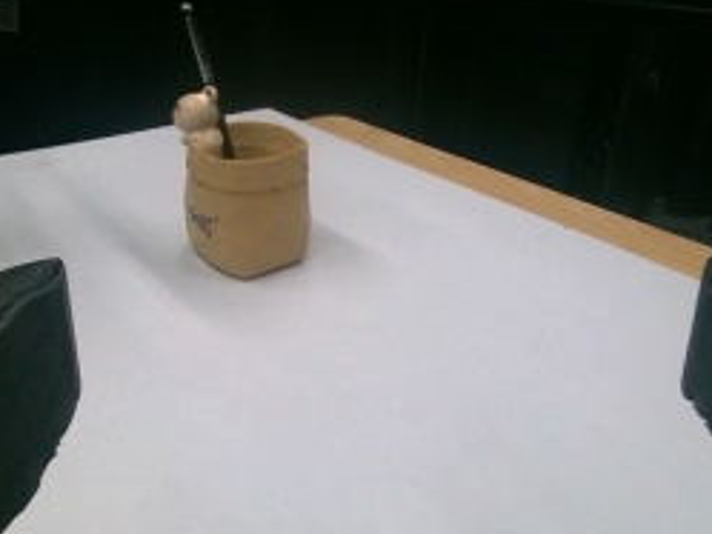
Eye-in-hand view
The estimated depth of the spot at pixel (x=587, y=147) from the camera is 1.6 m.
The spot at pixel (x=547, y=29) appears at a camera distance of 1.5 m.
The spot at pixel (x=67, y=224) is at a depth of 0.4 m.
